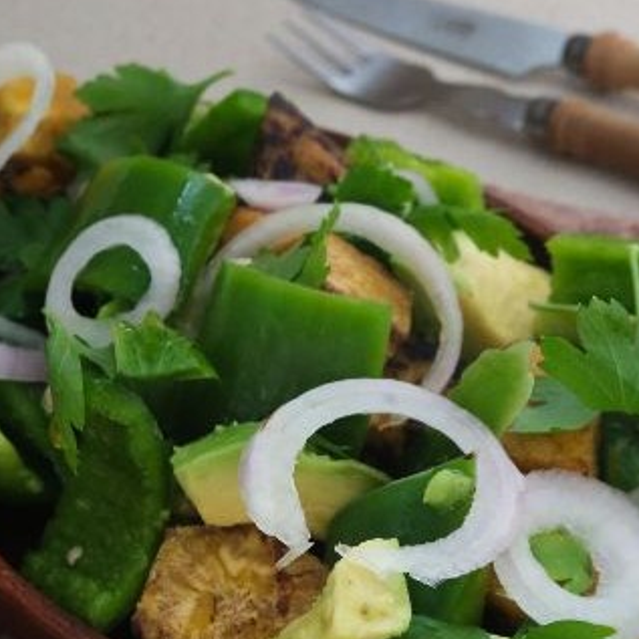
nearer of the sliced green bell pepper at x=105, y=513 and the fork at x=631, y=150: the sliced green bell pepper
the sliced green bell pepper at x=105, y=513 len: 4.7 cm
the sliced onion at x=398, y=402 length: 5.4 cm
